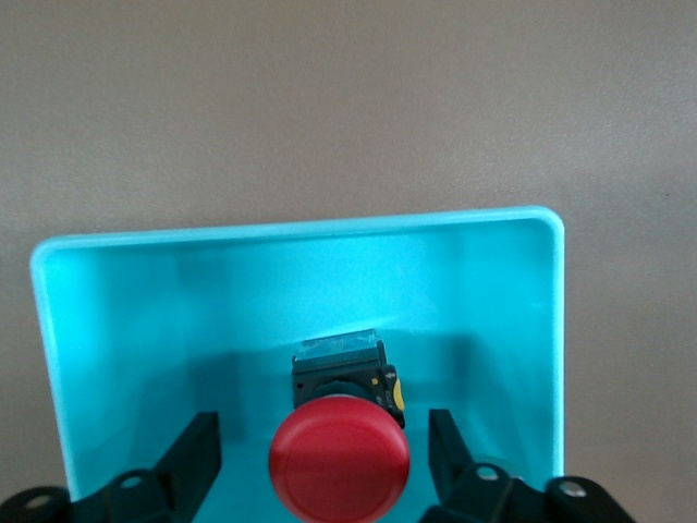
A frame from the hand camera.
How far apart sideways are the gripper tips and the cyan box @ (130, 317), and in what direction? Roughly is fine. 68 millimeters to the left
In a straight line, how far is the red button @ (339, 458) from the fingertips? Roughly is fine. 52 millimeters
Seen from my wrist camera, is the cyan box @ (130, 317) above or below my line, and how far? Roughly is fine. 45 millimeters up
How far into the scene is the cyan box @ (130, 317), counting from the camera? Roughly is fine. 148 millimeters
